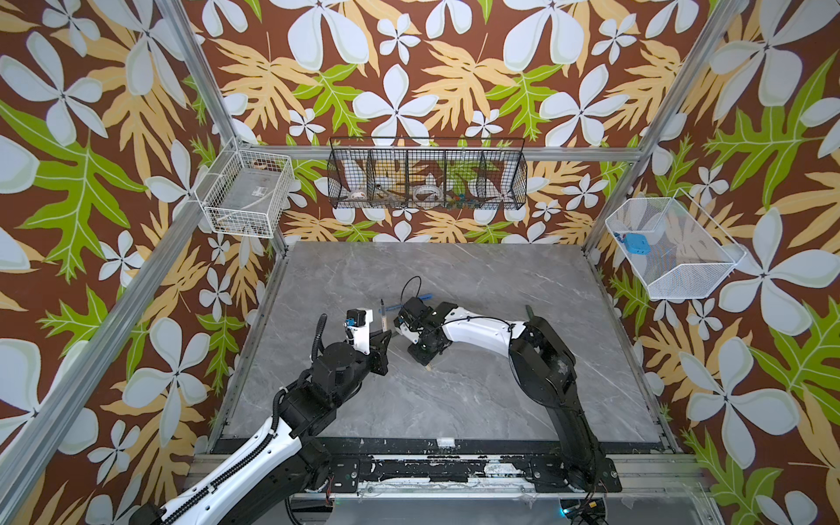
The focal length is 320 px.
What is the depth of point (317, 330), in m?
0.537
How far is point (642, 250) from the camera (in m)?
0.862
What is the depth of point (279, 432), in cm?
51.1
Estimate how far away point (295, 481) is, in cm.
61.1
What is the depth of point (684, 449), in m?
0.822
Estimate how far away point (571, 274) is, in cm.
115.5
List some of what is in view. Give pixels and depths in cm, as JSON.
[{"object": "black base rail", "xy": [357, 465], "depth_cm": 76.6}, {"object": "blue object in basket", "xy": [637, 243], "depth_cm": 86.9}, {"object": "white mesh basket", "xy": [653, 233], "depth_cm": 90.3}]
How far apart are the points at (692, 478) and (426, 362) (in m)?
0.703
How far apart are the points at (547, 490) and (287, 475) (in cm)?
56.7
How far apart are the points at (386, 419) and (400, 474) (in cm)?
13.1
